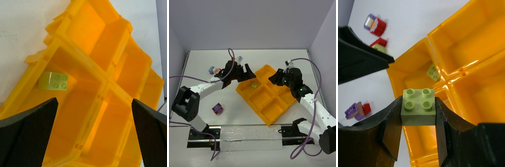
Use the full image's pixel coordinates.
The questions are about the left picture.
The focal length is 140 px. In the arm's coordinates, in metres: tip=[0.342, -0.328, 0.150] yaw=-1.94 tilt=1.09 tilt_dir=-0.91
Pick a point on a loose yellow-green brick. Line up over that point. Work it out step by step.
Loose yellow-green brick: at (53, 81)
Where the gripper would land: (44, 92)
Gap right in the picture ≈ 0.009 m
Gap up in the picture ≈ 0.022 m
Picture right, in the arm's axes = (cos(yaw), sin(yaw)) = (cos(-1.94), sin(-1.94)) = (-0.361, -0.933)
Picture up, in the arm's axes = (-sin(yaw), cos(yaw)) = (0.933, -0.361)
Move = gap right · picture right + gap up · picture up = 0.009 · (-0.361, -0.933) + 0.022 · (0.933, -0.361) = (0.017, -0.016) m
Goal = tip + move = (0.342, -0.328) + (0.017, -0.016) = (0.359, -0.344) m
Distance to move = √(0.017² + (-0.016)²) = 0.023 m
Already lined up (within 0.02 m)? 0.023 ≥ 0.02, so no
